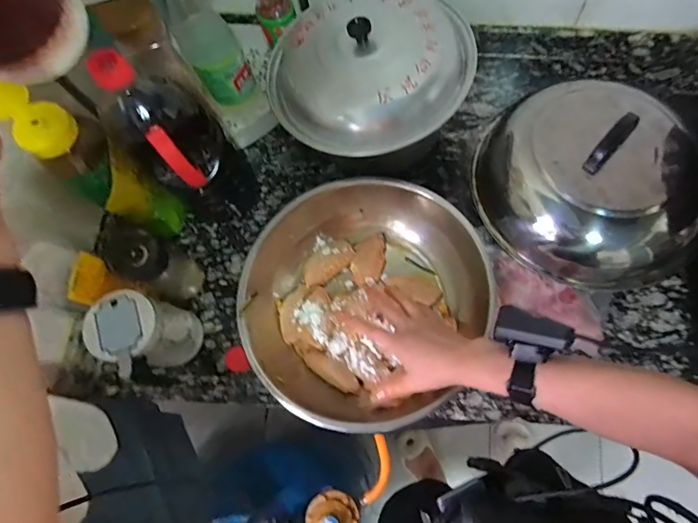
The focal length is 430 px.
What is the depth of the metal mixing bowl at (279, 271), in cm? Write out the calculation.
Endpoints: (235, 302), (498, 302)
Real size ~ 34.2 cm
Size in the image = 498 - 235 = 263 px
Distance = focal length * real size / size in the image = 430 * 34.2 / 263 = 55.9 cm
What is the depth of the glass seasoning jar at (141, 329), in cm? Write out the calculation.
Endpoints: (81, 334), (203, 334)
Real size ~ 15.1 cm
Size in the image = 203 - 81 = 122 px
Distance = focal length * real size / size in the image = 430 * 15.1 / 122 = 53.2 cm
